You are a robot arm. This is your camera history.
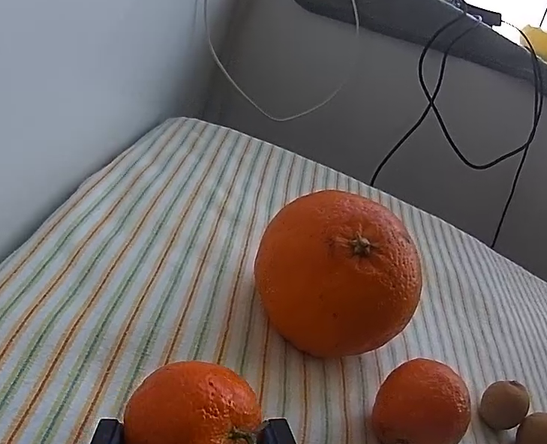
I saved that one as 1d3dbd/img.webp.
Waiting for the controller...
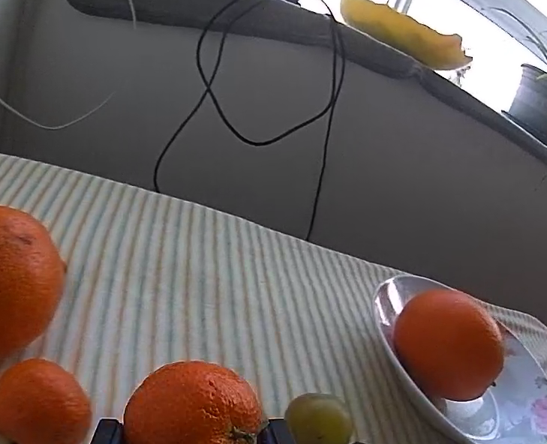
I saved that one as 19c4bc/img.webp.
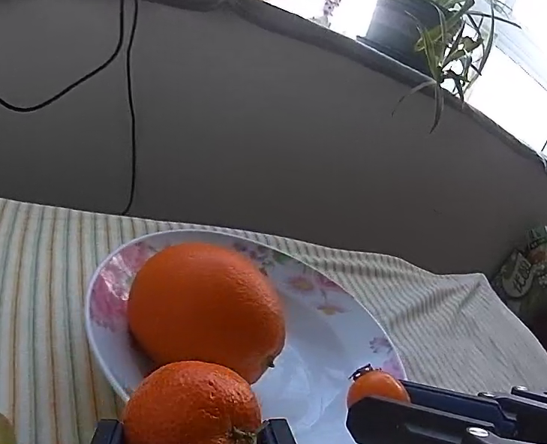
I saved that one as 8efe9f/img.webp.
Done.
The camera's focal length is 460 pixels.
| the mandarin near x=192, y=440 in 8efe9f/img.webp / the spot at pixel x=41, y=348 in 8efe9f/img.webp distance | 13.8 centimetres. |
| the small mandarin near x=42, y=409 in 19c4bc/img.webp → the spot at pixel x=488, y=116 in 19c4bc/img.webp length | 63.5 centimetres. |
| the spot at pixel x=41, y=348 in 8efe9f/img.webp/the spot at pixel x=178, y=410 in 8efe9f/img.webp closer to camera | The spot at pixel x=178, y=410 in 8efe9f/img.webp. |
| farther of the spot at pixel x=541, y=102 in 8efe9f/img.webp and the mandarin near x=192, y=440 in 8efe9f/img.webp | The spot at pixel x=541, y=102 in 8efe9f/img.webp. |
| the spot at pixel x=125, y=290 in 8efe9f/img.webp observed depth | 22.5 centimetres. |
